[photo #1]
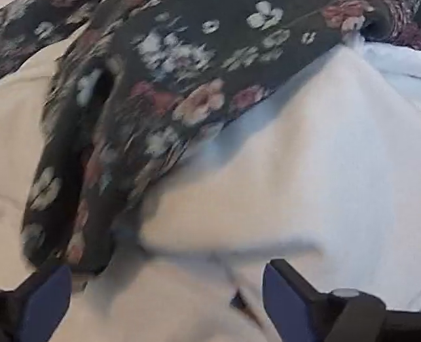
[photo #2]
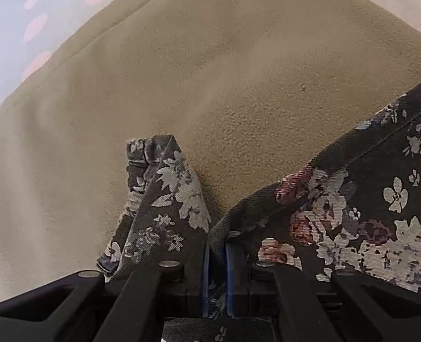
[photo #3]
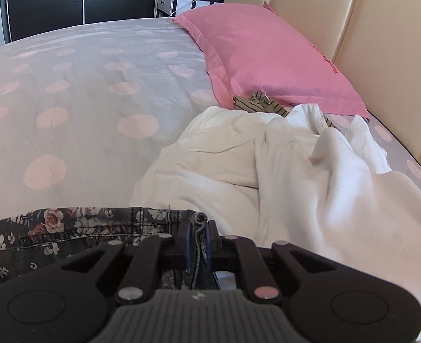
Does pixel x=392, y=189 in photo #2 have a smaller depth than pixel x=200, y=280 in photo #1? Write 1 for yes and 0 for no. 1
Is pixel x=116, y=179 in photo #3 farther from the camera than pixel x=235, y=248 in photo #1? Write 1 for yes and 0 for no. 1
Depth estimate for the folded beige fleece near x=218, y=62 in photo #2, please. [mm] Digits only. 244
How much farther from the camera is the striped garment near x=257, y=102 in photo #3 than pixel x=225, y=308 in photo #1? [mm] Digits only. 194
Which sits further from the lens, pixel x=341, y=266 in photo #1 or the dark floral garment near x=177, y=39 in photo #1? dark floral garment near x=177, y=39 in photo #1
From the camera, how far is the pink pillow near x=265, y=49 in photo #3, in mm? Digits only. 515
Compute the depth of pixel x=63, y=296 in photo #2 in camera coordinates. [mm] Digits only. 86
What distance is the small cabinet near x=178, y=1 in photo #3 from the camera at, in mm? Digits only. 1144
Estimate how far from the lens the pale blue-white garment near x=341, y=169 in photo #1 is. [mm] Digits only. 200
